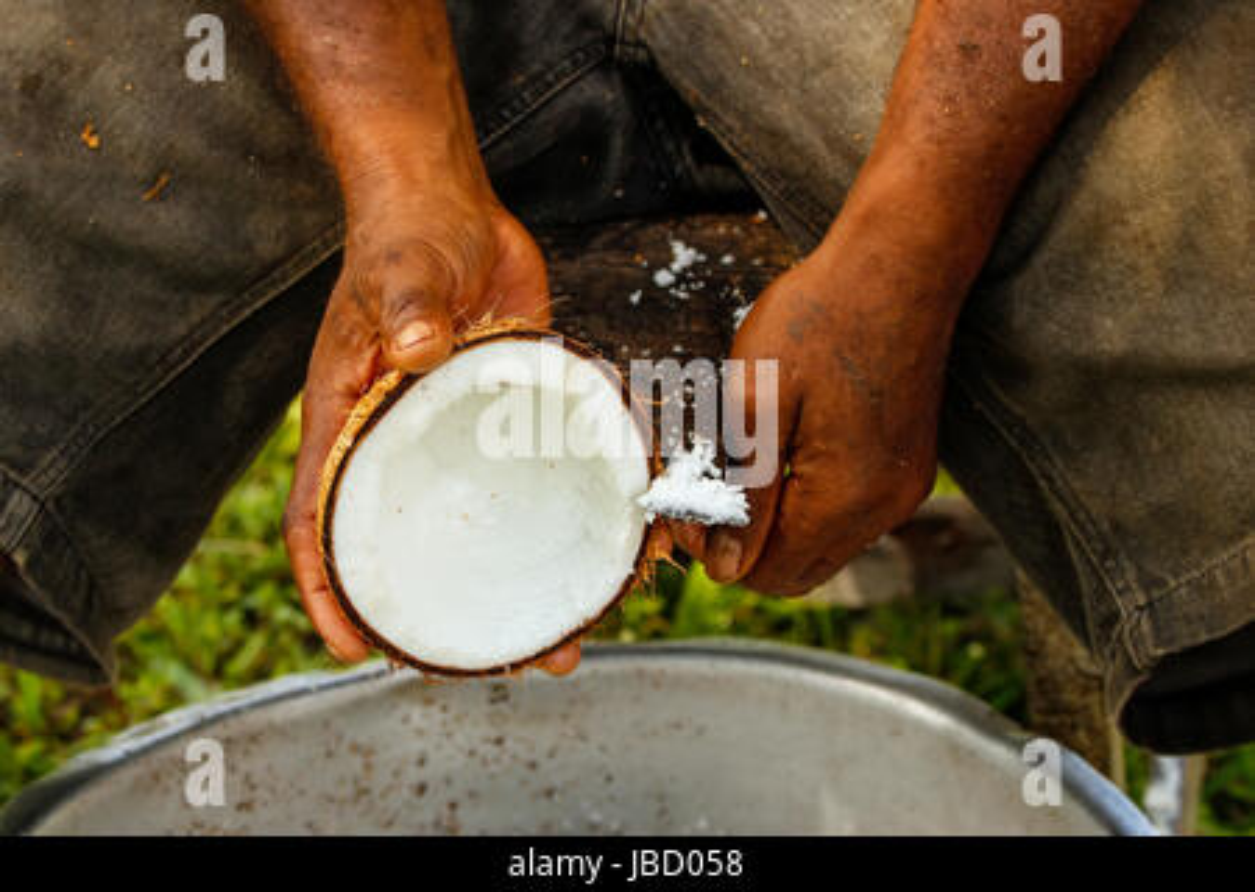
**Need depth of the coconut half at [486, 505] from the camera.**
Roughly 59.9 centimeters.

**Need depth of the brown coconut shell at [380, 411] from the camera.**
Roughly 55.5 centimeters.

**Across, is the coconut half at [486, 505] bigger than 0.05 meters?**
Yes

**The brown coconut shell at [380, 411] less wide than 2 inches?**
No

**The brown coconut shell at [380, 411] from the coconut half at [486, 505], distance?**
They're about 5.8 centimeters apart.

